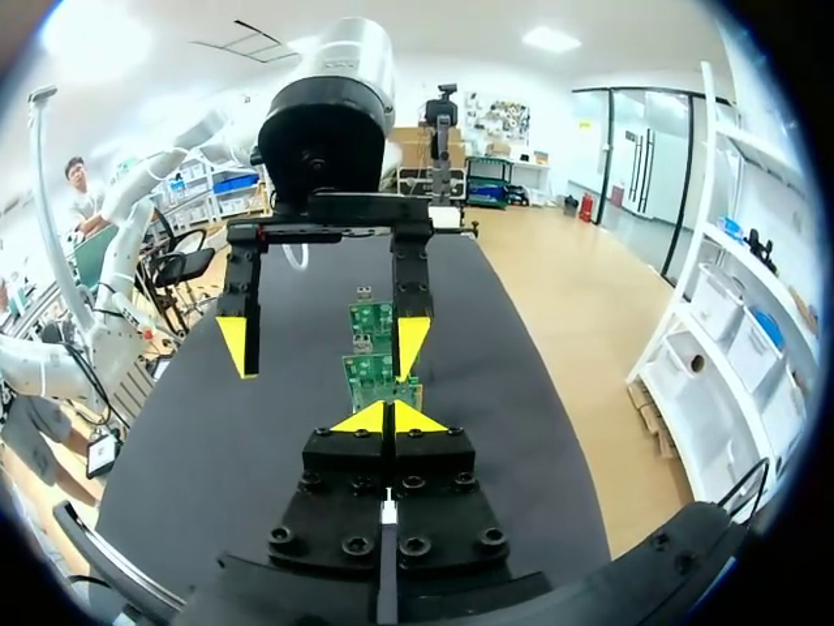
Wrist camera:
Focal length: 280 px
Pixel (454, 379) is 0in above the tabletop.
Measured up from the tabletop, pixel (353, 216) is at 10in.
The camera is 12in above the tabletop.
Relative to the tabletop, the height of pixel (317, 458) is 9in.
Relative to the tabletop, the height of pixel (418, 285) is 9in.
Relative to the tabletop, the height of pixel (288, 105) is 13in.
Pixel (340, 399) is 0in above the tabletop.
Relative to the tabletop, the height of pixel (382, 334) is 4in.
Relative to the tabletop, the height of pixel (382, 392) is 4in.
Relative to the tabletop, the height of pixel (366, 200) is 11in.
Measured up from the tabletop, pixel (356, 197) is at 11in.
